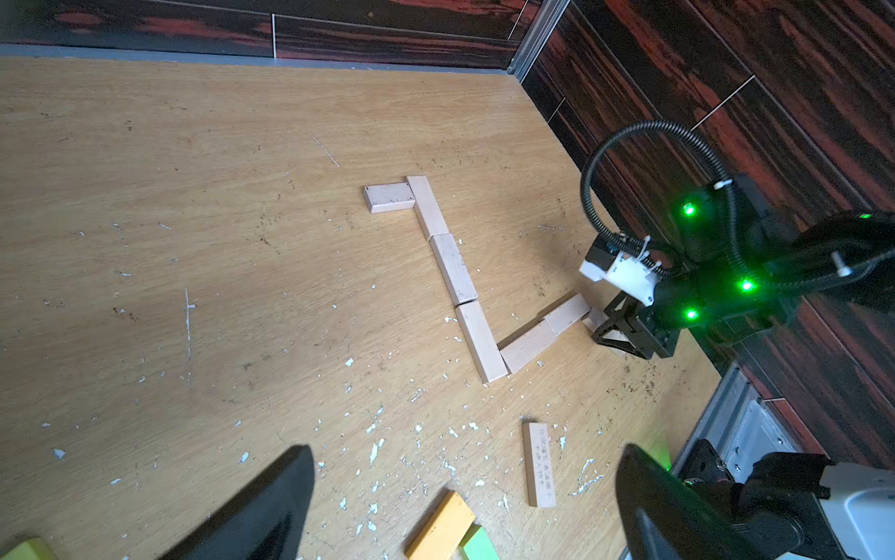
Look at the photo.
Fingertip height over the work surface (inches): 8.9
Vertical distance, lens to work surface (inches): 12.7
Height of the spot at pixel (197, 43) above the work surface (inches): 0.7
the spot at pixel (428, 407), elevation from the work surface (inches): 0.0
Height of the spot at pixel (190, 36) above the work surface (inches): 1.0
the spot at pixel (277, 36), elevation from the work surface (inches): 1.4
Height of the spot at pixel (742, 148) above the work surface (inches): 7.9
